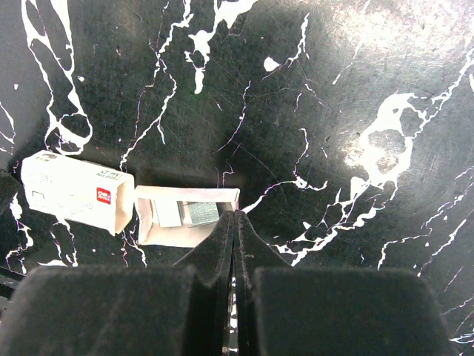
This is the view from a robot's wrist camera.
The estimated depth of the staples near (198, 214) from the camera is 160 millimetres.
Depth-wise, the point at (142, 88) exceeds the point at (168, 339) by 109 millimetres.
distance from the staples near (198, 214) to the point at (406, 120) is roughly 110 millimetres
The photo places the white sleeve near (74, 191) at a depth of 150 millimetres.
